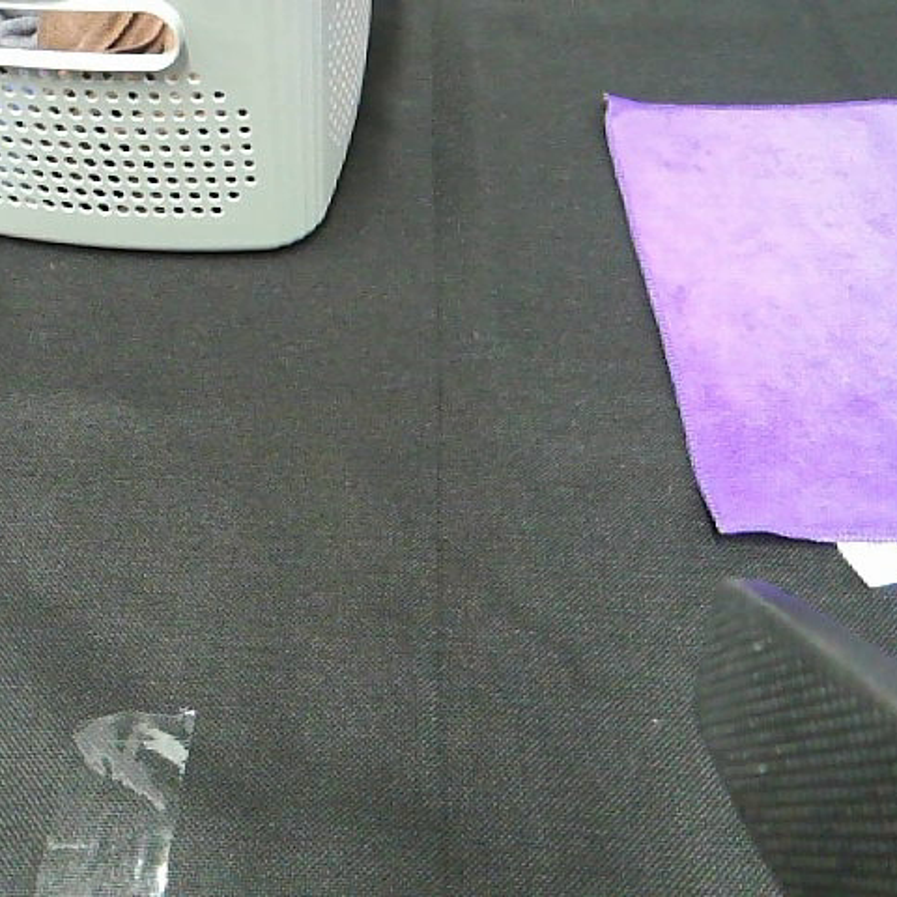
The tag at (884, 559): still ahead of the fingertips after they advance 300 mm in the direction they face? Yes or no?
no
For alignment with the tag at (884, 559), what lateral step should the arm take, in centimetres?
right: 22.1 cm
